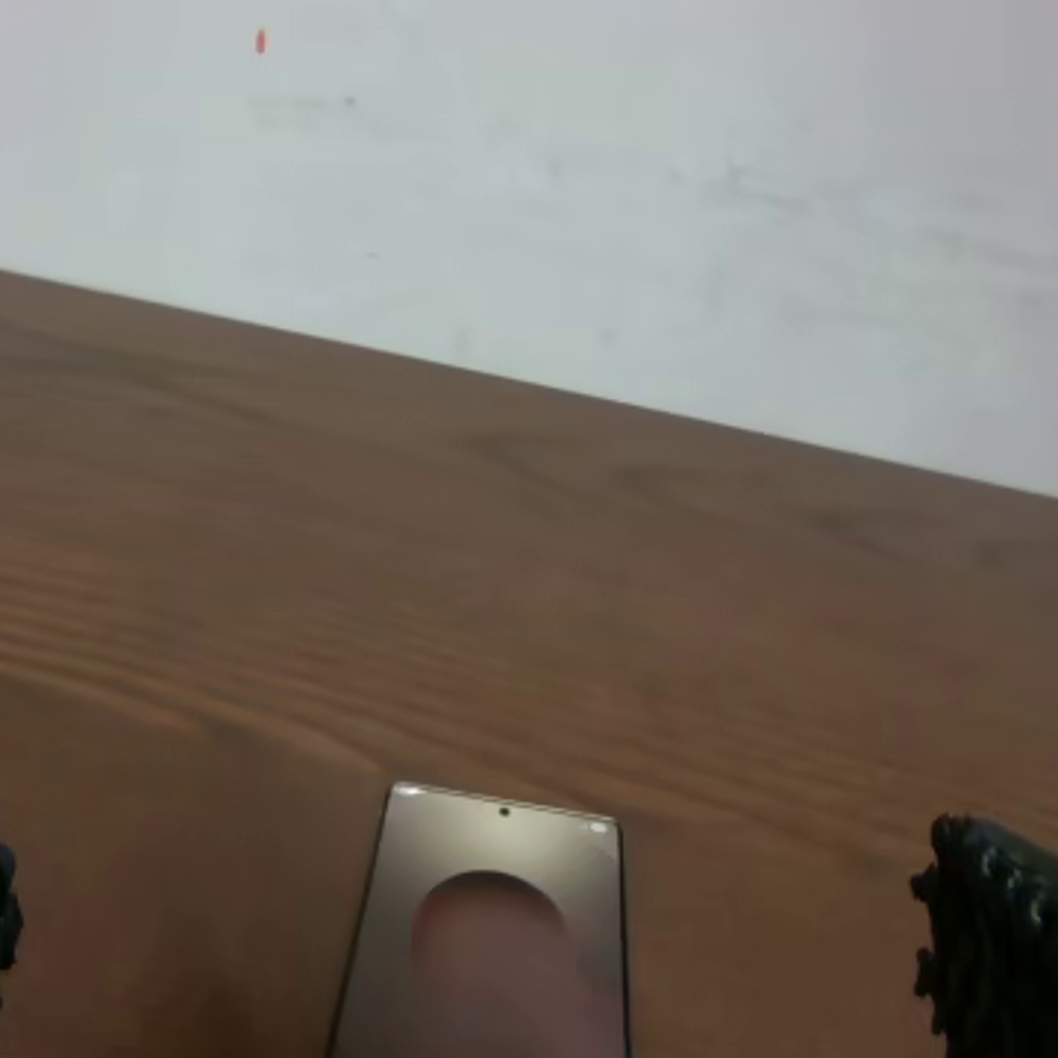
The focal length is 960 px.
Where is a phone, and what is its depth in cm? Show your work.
Pixel: (486, 974)
Edges: (360, 919), (621, 919)
Size in the image = 621 - 360 = 261 px
Physical size ≈ 7.9 cm
Depth = focal length · physical size / size in the image = 960 · 7.9 / 261 = 29.1 cm
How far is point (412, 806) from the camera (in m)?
0.310
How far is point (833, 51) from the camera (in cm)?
51.2
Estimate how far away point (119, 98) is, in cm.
56.3
